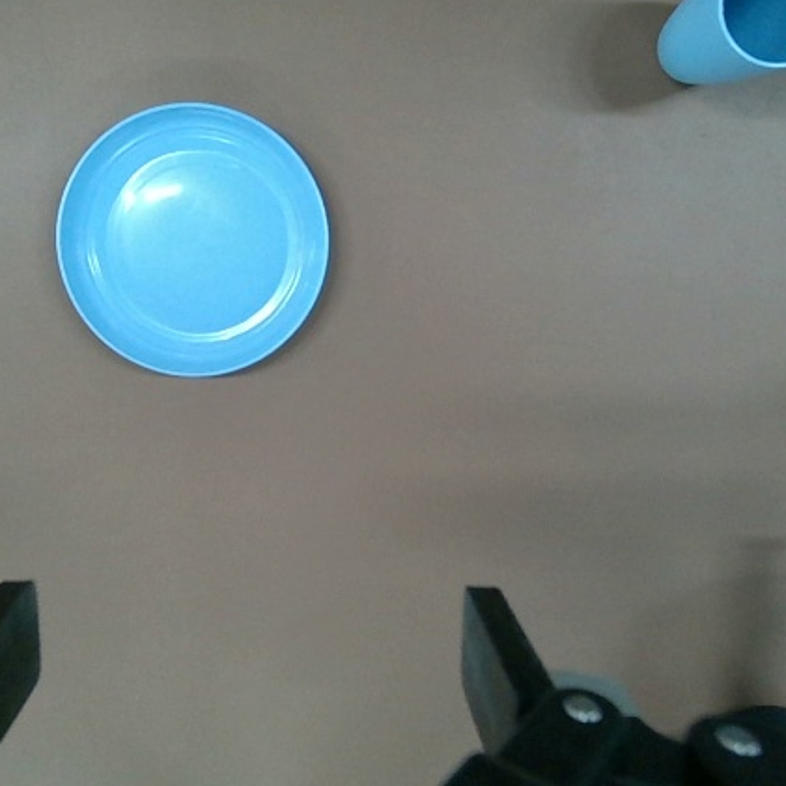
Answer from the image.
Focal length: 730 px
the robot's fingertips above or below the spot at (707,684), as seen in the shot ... above
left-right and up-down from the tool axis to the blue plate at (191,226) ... left: 7.1 centimetres and up: 10.0 centimetres
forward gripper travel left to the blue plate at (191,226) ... 39.2 centimetres
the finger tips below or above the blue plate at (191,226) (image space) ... below
